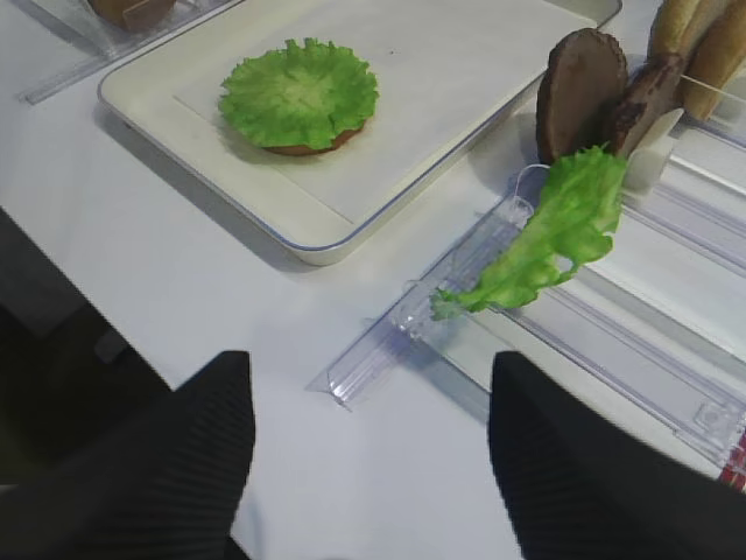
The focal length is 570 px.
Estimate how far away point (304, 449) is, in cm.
28.4
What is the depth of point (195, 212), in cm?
38.1
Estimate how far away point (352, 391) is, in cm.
30.2
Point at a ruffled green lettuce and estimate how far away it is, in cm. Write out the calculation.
Pixel: (294, 96)
Edge pixels: (228, 90), (378, 96)
Span in pixels = sqrt((378 - 228)^2 + (96 - 90)^2) = 150 px
Actual span ≈ 11.1 cm
Depth = focal length * actual span / span in pixels = 570 * 11.1 / 150 = 42.2 cm
